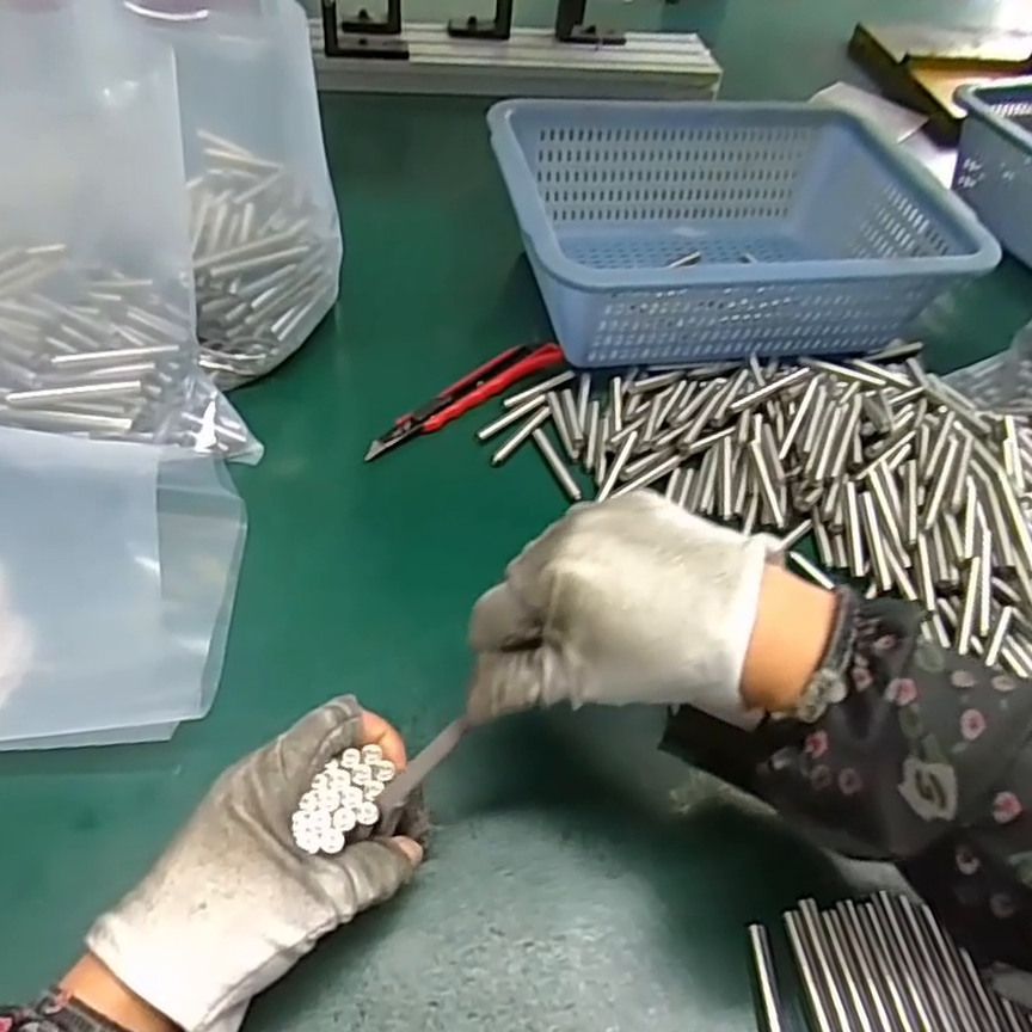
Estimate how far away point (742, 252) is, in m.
0.548
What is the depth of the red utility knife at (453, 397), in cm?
52.1
